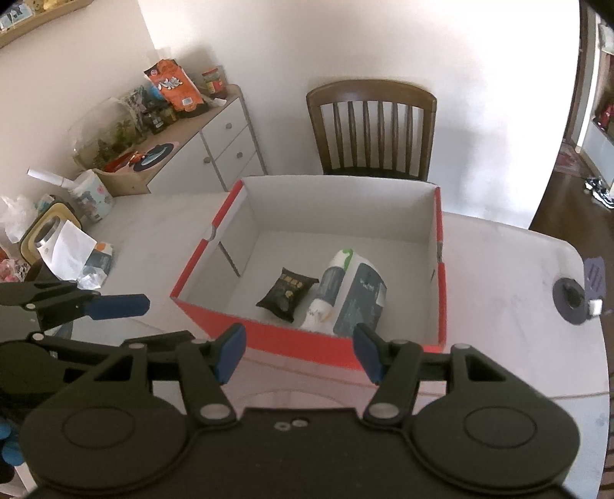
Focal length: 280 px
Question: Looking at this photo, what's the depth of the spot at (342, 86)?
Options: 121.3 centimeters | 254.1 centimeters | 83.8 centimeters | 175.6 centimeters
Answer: 83.8 centimeters

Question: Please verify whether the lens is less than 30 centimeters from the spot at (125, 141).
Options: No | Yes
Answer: No

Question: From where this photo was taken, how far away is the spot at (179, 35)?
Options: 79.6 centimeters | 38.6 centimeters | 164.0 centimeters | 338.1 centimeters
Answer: 79.6 centimeters

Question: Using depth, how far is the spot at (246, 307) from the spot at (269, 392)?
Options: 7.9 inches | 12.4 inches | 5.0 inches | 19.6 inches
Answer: 5.0 inches

